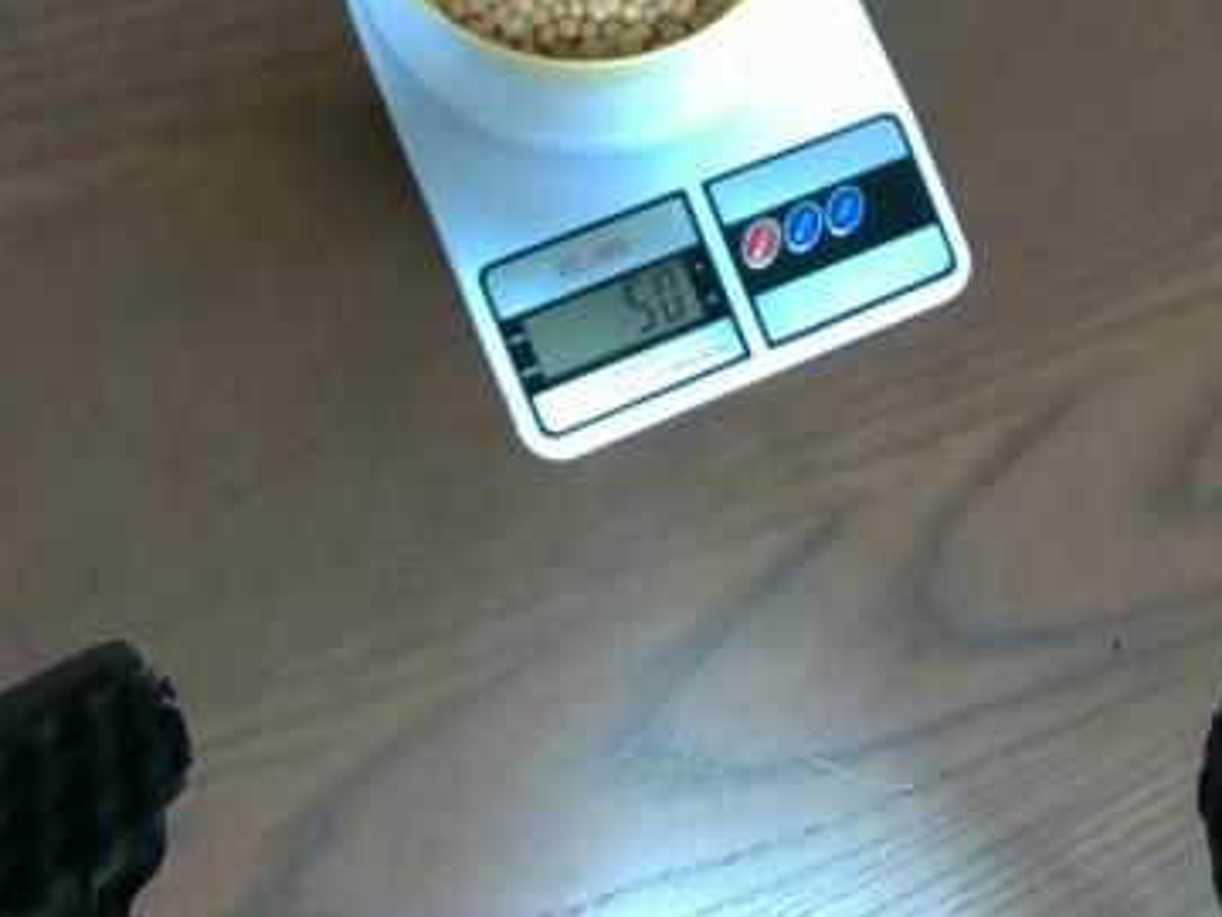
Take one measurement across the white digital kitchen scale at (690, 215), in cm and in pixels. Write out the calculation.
Actual span ≈ 14.9 cm
Opposite edges: (424, 197), (864, 17)
Apparent span = √((864 - 424)² + (197 - 17)²) = 475 px
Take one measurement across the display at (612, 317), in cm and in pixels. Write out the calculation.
Actual span ≈ 5.1 cm
Opposite edges: (535, 349), (692, 286)
Apparent span = √((692 - 535)² + (349 - 286)²) = 169 px
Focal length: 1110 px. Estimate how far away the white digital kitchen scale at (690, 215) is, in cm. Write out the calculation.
Distance = focal length × actual span / apparent span = 1110 × 14.9 / 475 = 34.8 cm
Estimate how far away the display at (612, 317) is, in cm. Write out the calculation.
Distance = focal length × actual span / apparent span = 1110 × 5.1 / 169 = 33.5 cm
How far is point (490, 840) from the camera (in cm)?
31.7
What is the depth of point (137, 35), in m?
0.349
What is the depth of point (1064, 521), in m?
0.353
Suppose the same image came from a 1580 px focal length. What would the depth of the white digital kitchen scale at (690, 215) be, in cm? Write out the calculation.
Distance = focal length × actual span / apparent span = 1580 × 14.9 / 475 = 49.6 cm
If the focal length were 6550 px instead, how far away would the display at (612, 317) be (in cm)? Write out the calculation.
Distance = focal length × actual span / apparent span = 6550 × 5.1 / 169 = 197.7 cm
